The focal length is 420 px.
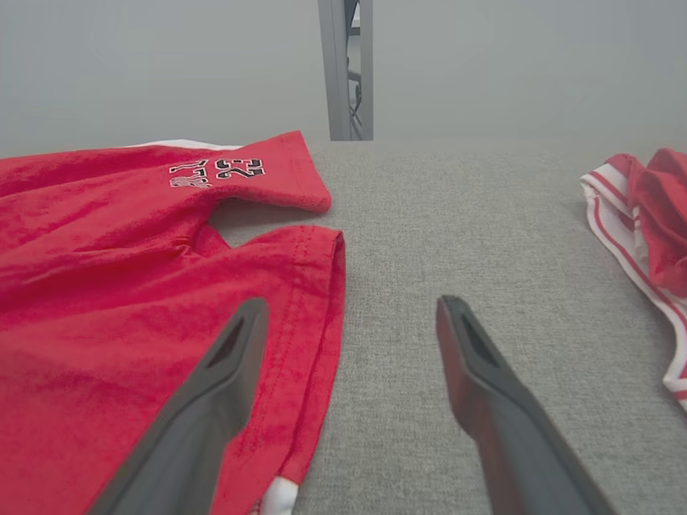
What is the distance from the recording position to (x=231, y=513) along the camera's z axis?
4.95 inches

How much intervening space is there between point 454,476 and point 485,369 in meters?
0.07

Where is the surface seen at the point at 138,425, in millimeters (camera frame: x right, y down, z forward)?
(-75, 61, 150)

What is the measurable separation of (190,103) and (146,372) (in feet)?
1.95

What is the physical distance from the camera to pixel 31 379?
157 mm

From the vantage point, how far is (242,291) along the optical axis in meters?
0.18

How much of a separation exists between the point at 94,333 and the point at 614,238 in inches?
10.47

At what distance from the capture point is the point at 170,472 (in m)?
0.06

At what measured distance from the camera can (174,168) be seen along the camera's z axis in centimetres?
27.9

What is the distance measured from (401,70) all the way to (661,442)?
1.928 feet

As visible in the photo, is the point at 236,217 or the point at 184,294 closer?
the point at 184,294

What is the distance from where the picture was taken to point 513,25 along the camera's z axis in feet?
1.87

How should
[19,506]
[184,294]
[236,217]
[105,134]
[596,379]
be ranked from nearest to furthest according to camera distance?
[19,506] < [596,379] < [184,294] < [236,217] < [105,134]

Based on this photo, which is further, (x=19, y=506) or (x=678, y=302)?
(x=678, y=302)

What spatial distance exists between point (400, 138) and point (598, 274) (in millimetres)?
514

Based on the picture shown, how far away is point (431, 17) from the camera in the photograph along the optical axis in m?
0.58

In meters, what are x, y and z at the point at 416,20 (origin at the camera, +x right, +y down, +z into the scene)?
(0.099, -0.322, 0.582)

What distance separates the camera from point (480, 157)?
337mm

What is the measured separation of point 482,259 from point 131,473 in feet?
0.64

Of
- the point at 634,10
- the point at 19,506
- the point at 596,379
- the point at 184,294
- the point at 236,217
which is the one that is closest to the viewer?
the point at 19,506

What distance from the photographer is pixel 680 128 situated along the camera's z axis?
2.048 feet

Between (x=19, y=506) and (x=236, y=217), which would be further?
(x=236, y=217)

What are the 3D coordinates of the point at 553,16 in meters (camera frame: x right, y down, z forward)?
(0.278, -0.319, 0.559)
